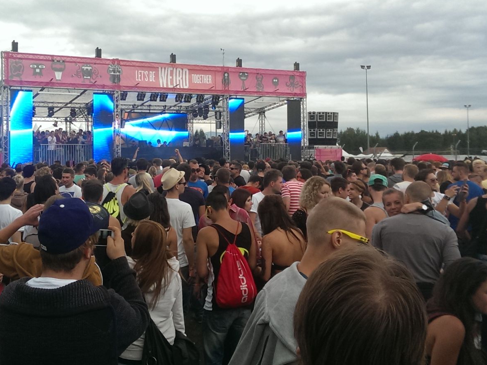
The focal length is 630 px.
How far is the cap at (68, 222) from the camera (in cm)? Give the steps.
Endpoints: (37, 228), (98, 228)
Real span ~ 21.3 cm
Apparent span = 98 - 37 = 61 px
Distance = focal length * real span / apparent span = 630 * 21.3 / 61 = 220.0 cm
